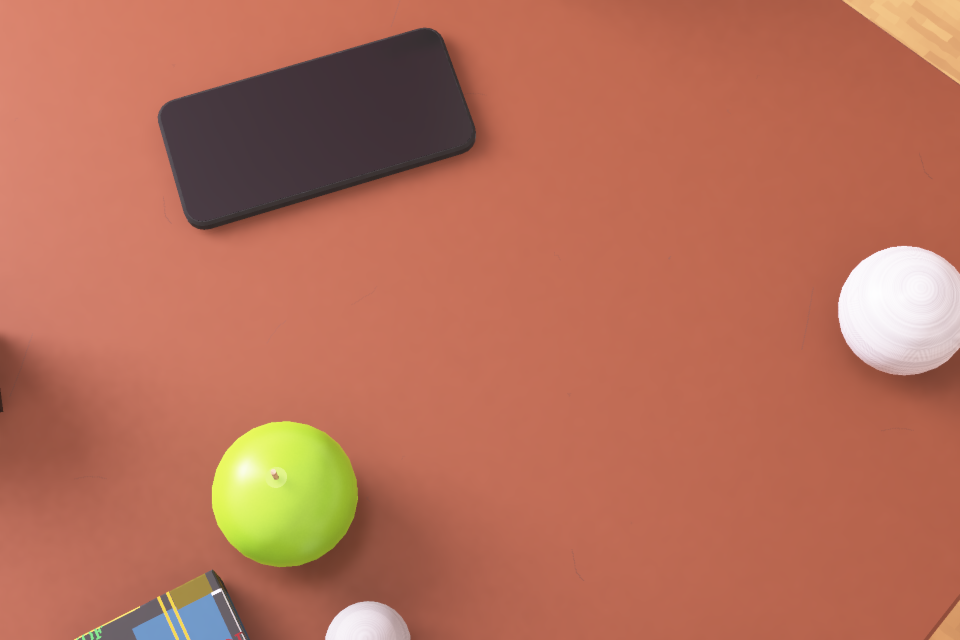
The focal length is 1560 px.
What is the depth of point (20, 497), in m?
0.76
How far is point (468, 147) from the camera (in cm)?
82.1
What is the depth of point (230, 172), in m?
0.81
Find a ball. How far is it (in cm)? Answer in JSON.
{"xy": [902, 310], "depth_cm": 72.9}
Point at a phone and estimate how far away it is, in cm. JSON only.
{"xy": [315, 128], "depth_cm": 82.2}
